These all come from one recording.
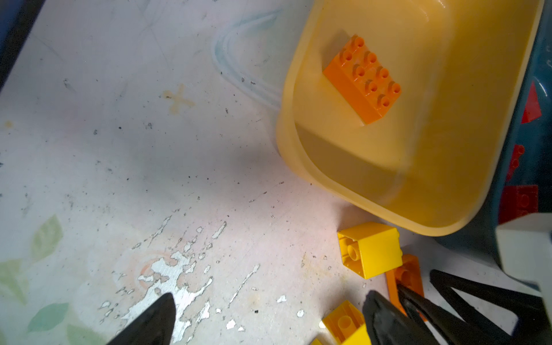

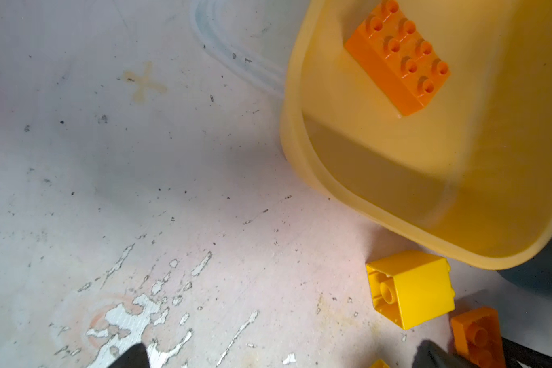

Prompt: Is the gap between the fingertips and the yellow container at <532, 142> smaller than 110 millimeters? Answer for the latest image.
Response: No

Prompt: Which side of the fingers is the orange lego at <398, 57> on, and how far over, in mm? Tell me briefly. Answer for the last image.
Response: That's 76 millimeters to the right.

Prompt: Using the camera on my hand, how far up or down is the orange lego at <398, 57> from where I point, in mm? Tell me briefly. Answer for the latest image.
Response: That's 83 millimeters up, gripper frame.

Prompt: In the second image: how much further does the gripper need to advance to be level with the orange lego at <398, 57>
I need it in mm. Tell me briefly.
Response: 127 millimeters ahead.

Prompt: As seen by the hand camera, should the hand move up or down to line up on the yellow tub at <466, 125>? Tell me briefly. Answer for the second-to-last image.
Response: Up from the camera's view.

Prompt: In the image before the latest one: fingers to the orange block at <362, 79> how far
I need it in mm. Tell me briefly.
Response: 175 millimeters away.

